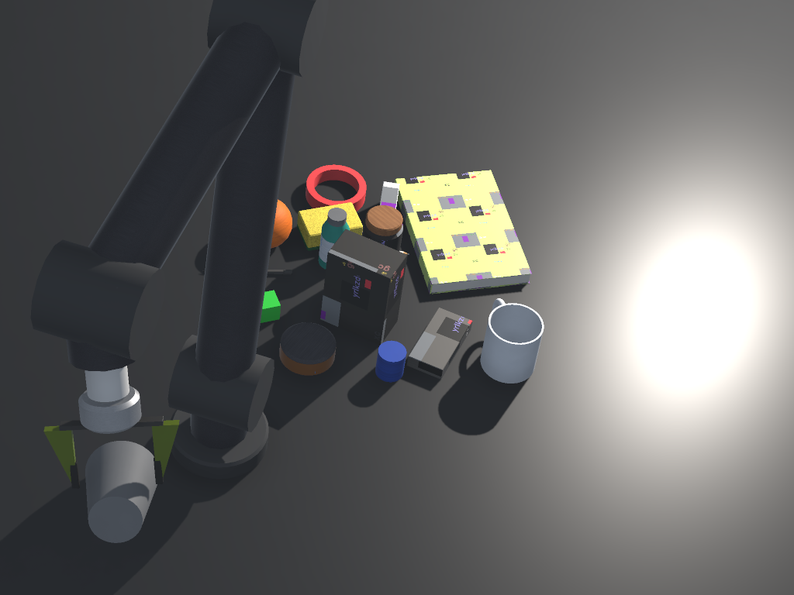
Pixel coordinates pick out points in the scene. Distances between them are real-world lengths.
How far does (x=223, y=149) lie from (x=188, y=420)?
62.6 cm

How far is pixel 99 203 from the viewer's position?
306.5 centimetres

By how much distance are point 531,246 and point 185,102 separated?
100.7 centimetres

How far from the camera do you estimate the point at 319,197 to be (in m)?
3.09

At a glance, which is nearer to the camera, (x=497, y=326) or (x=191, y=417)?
(x=191, y=417)

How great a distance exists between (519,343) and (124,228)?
855 millimetres

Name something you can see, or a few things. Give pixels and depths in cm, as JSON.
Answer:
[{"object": "can", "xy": [307, 349], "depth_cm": 284.7}]

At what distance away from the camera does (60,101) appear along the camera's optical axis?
3.22 meters

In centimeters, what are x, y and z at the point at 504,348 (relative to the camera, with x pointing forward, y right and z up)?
(283.6, 16.2, -7.6)

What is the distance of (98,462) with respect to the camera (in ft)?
7.43

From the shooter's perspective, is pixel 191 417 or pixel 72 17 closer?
pixel 191 417

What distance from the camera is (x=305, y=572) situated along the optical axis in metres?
2.61

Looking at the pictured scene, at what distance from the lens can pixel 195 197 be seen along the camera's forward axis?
2195 mm

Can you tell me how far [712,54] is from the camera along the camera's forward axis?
11.482 feet

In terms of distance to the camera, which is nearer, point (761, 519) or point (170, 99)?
point (761, 519)

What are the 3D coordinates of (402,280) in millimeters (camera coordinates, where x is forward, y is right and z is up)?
(2877, 8, 25)

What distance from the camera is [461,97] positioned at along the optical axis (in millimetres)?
3342

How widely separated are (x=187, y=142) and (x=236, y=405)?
0.53 metres
